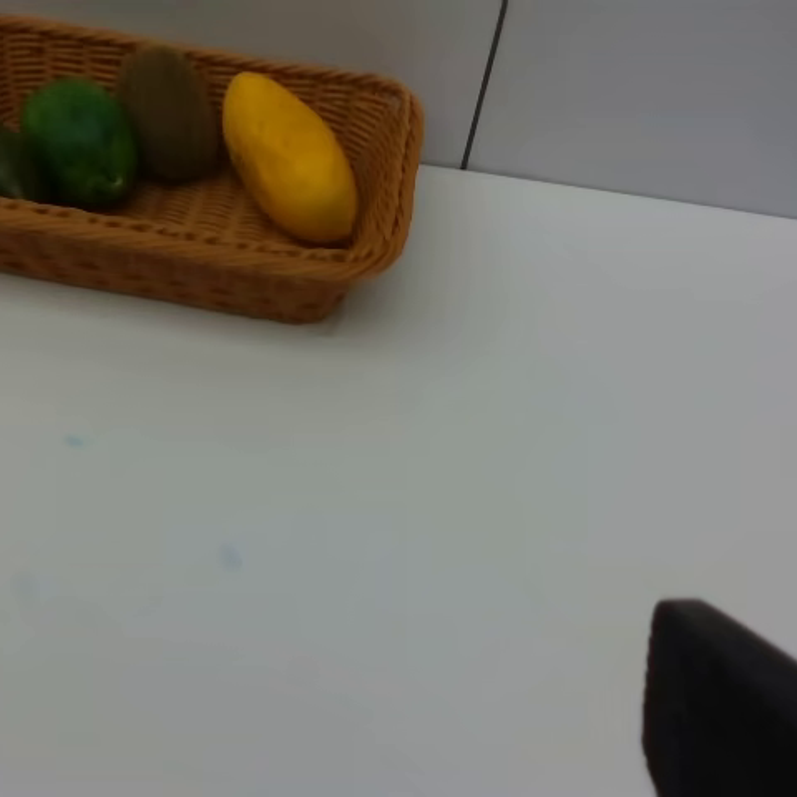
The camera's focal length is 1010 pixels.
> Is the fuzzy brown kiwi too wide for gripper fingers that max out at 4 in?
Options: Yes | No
No
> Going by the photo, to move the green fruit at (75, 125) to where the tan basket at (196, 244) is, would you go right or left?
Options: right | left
right
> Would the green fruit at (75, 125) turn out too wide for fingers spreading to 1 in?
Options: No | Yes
Yes
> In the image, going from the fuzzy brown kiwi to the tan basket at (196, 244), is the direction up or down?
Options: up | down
down
